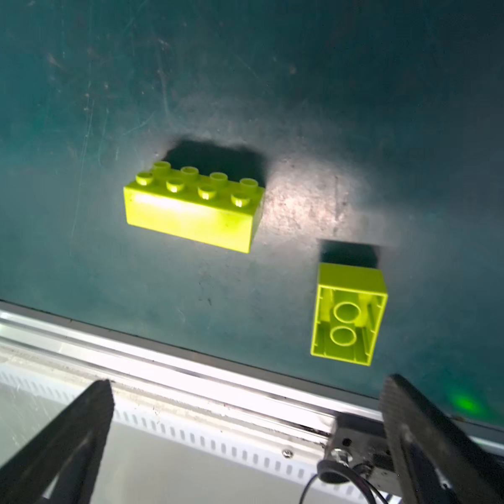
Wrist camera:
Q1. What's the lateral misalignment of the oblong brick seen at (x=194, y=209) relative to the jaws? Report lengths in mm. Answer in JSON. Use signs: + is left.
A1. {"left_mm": 17}

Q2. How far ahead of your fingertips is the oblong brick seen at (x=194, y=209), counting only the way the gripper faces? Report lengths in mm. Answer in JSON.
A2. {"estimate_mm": 56}

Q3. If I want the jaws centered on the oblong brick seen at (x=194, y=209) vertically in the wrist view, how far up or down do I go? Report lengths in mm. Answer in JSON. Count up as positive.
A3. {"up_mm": 40}

